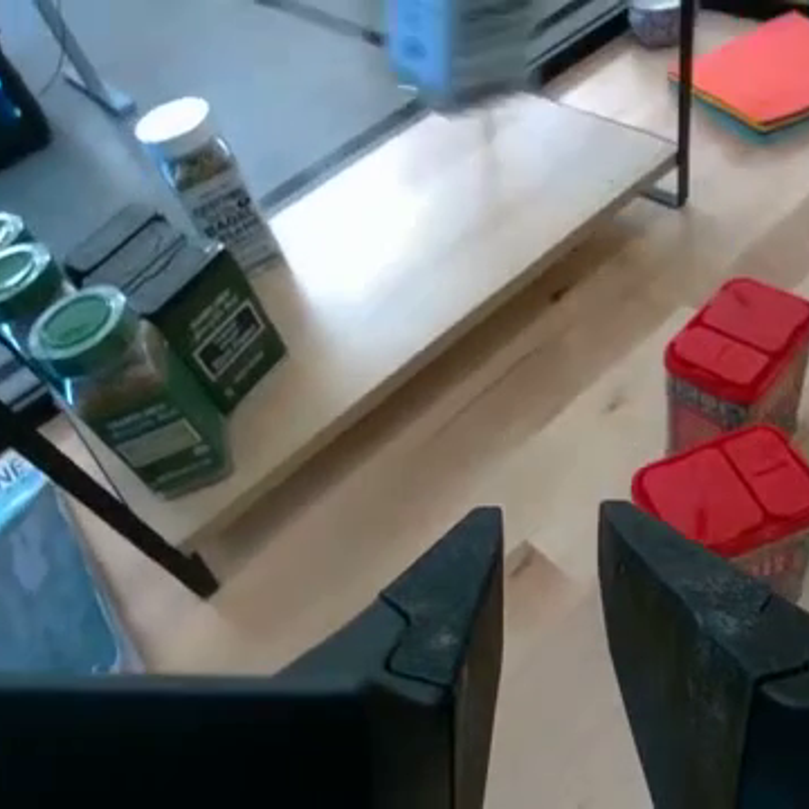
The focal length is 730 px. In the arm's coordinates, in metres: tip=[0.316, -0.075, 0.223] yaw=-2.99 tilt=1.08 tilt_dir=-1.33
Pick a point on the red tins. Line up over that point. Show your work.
Red tins: at (735, 416)
Where the gripper would land: below the picture
Offset right in the picture ~ 0.075 m
Offset up in the picture ~ 0.146 m
Picture right, in the arm's axes = (cos(yaw), sin(yaw)) = (cos(-2.99), sin(-2.99)) = (-0.989, -0.151)
Picture up, in the arm's axes = (-sin(yaw), cos(yaw)) = (0.151, -0.989)
Move = offset right * picture right + offset up * picture up = 0.075 * (-0.989, -0.151) + 0.146 * (0.151, -0.989) = (-0.052, -0.156) m
Target = tip + move = (0.316, -0.075) + (-0.052, -0.156) = (0.264, -0.231) m
Length of the move = sqrt((-0.052)**2 + (-0.156)**2) = 0.164 m
Already lined up (within 0.02 m)? 0.164 >= 0.02, so no
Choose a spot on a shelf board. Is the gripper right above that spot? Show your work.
Shelf board: at (423, 214)
Where the gripper would land: below the picture
Offset right in the picture ~ -0.078 m
Offset up in the picture ~ 0.366 m
Picture right, in the arm's axes = (cos(yaw), sin(yaw)) = (cos(-2.99), sin(-2.99)) = (-0.989, -0.151)
Picture up, in the arm's axes = (-sin(yaw), cos(yaw)) = (0.151, -0.989)
Move = offset right * picture right + offset up * picture up = -0.078 * (-0.989, -0.151) + 0.366 * (0.151, -0.989) = (0.132, -0.350) m
Target = tip + move = (0.316, -0.075) + (0.132, -0.350) = (0.448, -0.425) m
Length of the move = sqrt(0.132**2 + (-0.350)**2) = 0.374 m
Lined up (within 0.02 m)? 0.374 >= 0.02, so no
